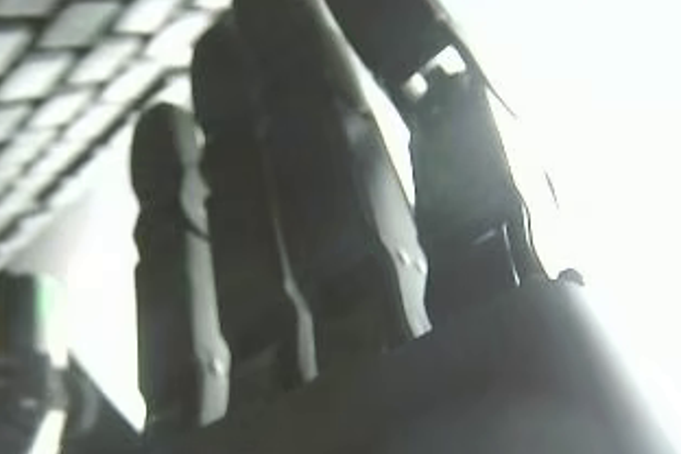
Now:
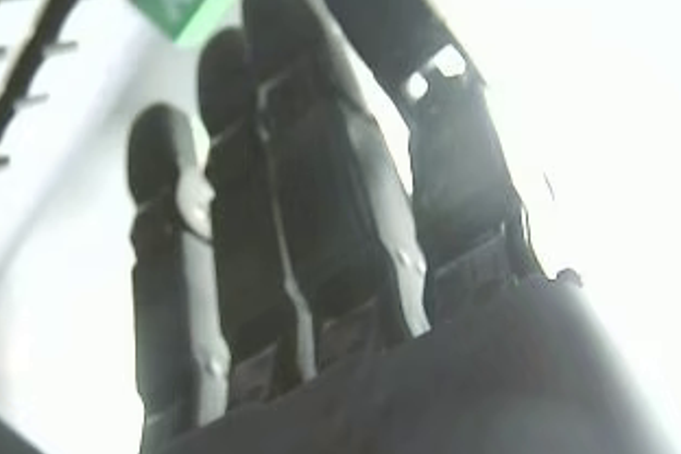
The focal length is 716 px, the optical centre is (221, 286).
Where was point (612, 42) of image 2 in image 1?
out of view
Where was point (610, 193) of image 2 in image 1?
out of view
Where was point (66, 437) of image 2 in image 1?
[110, 357]
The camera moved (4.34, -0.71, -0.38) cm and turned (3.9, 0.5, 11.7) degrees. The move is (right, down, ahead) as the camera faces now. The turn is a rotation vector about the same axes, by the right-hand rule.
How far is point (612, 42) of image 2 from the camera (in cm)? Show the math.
Same point in image 1: out of view, so can't triangulate
Depth ≈ 34.8 cm
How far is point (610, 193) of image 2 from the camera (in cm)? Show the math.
Same point in image 1: out of view, so can't triangulate
Depth ≈ 37.8 cm
